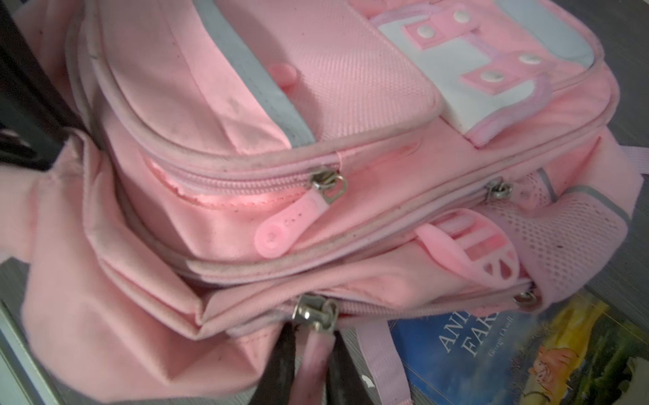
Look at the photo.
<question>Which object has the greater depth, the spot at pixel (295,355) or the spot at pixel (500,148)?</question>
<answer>The spot at pixel (500,148).</answer>
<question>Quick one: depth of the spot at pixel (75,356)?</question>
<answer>0.074 m.</answer>
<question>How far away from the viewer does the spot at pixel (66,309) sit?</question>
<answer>0.075 m.</answer>
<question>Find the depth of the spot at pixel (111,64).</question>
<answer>0.096 m.</answer>
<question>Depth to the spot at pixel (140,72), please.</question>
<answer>0.096 m.</answer>
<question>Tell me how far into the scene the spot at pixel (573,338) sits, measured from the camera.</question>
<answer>0.191 m.</answer>
